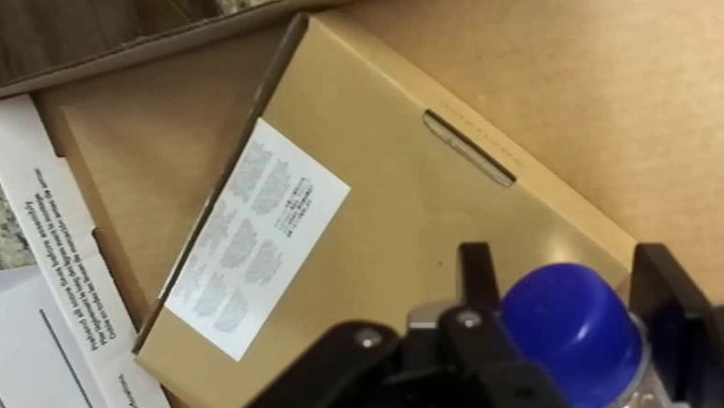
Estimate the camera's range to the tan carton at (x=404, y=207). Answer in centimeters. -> 27.5
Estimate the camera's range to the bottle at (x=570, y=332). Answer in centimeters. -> 14.7
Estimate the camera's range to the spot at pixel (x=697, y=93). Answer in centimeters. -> 24.7
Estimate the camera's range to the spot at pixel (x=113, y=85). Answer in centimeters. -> 36.9
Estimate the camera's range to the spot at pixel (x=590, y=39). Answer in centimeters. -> 25.8
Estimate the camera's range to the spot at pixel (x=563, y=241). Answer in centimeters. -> 24.4
